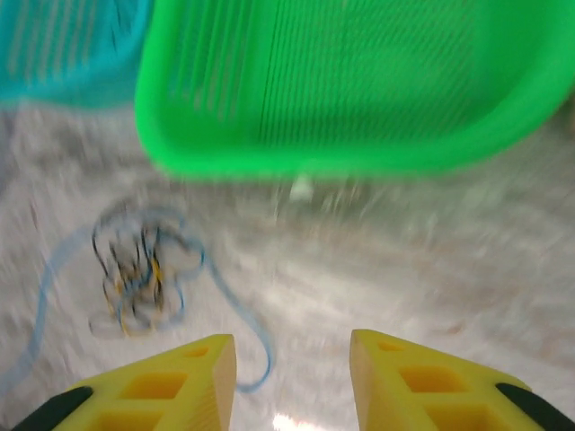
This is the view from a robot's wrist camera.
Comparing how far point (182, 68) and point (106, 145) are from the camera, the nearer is point (182, 68).
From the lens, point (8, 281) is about 48.2 cm away.
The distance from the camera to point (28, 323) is 44.1 cm.
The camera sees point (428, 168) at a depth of 15.5 cm.
